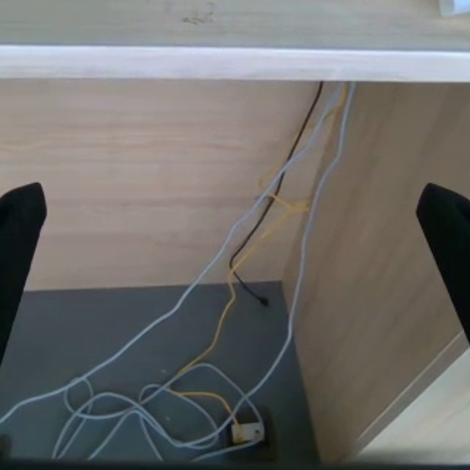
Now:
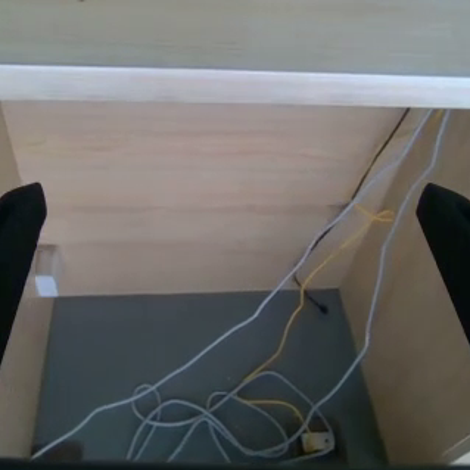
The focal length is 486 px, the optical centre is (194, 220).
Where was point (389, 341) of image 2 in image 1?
[316, 331]
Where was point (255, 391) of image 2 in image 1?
[188, 383]
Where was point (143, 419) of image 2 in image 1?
[73, 411]
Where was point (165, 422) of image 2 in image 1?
[96, 414]
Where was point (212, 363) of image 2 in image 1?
[146, 355]
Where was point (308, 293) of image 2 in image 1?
[246, 286]
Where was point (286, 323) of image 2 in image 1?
[223, 316]
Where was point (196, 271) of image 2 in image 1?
[133, 265]
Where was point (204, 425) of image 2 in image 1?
[134, 417]
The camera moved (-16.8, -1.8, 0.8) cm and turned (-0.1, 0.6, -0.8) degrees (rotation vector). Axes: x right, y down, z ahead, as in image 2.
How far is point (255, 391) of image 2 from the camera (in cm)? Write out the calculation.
Match in image 1: (188, 383)
Lens distortion: small
Corrected for the turn = (188, 383) rotated by (0.1, -0.6, 0.8) degrees = (181, 382)
Parallax in x = 181 - 255 = -74 px
Pixels from centre = 181 - 194 = -13 px
Depth = (focal length * move right - pixels from centre * move ahead) / parallax = (486 * (-16.8) - (-13) * 0.8) / (-74) = (-8164.8 - (-10.4)) / (-74) = -8154.4 / (-74) = 110.2 cm
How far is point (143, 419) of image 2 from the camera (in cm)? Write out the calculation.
Match in image 1: (73, 411)
Lens distortion: small
Corrected for the turn = (73, 411) rotated by (0.1, -0.6, 0.8) degrees = (65, 409)
Parallax in x = 65 - 143 = -78 px
Pixels from centre = 65 - 194 = -129 px
Depth = (focal length * move right - pixels from centre * move ahead) / parallax = (486 * (-16.8) - (-129) * 0.8) / (-78) = (-8164.8 - (-103.2)) / (-78) = -8061.6 / (-78) = 103.4 cm
